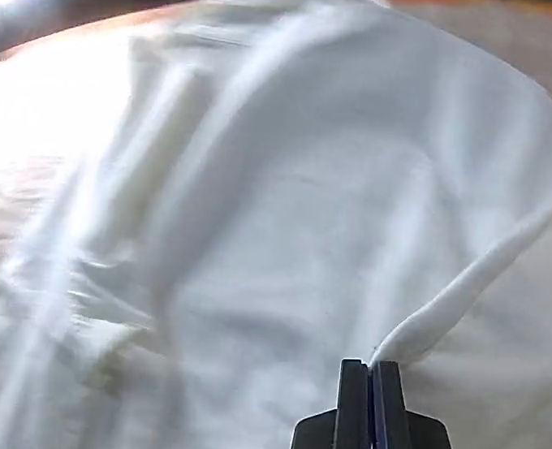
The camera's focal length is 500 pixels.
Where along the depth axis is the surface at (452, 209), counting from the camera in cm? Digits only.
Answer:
22.9
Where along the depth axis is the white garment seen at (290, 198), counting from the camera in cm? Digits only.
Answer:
27.4
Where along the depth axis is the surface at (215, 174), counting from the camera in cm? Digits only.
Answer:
29.6
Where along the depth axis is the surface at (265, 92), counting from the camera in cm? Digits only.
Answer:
30.9
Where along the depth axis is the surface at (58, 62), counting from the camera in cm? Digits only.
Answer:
51.0
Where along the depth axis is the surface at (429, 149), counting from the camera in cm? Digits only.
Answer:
25.9
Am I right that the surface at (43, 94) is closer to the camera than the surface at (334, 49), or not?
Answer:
nope
